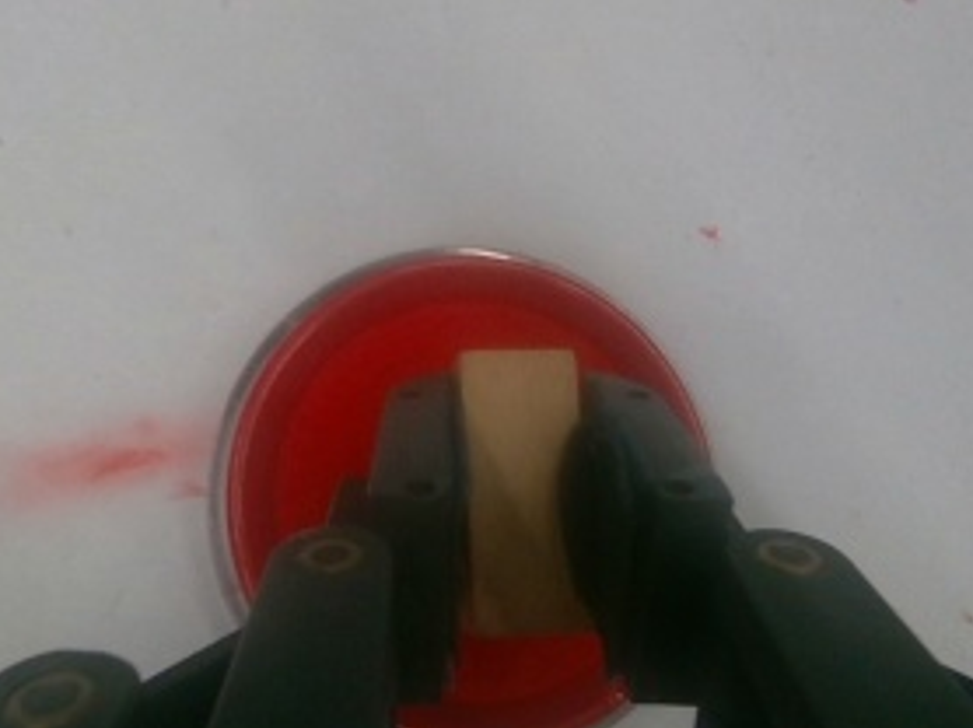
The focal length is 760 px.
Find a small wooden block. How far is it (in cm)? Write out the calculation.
Pixel: (519, 484)
Edges: (520, 350), (528, 633)
Size in the image = √((528 - 520)² + (633 - 350)²) = 283 px
Actual size ≈ 3.4 cm
Depth = focal length × actual size / size in the image = 760 × 3.4 / 283 = 9.1 cm
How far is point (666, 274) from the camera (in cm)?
14.5
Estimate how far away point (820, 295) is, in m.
0.150
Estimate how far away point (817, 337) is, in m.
0.148
